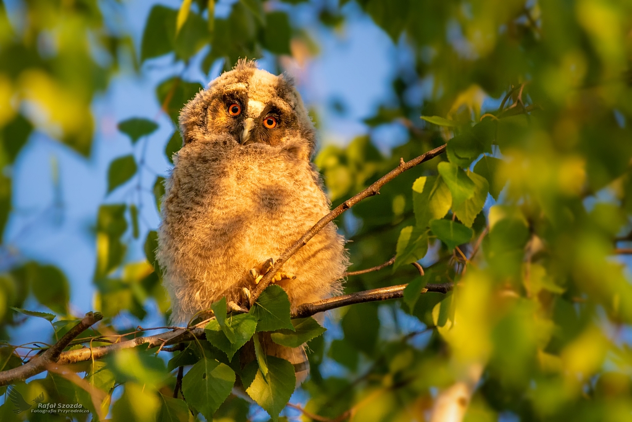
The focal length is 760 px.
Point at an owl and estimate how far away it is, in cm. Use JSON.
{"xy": [245, 200], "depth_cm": 72.1}
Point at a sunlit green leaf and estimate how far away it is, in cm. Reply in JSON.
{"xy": [473, 202], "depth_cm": 58.4}
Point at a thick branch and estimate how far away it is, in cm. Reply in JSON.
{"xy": [337, 212], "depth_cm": 58.8}
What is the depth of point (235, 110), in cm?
84.5
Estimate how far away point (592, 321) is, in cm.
56.2
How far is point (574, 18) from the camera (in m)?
0.50
